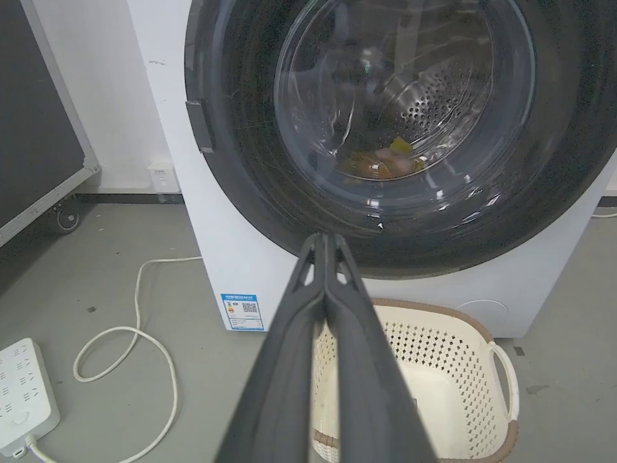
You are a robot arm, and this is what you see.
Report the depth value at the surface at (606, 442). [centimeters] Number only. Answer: 46.5
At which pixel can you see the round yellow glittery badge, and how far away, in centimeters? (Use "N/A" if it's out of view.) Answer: N/A
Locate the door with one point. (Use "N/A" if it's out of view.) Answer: (569, 168)
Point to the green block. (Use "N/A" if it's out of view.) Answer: N/A
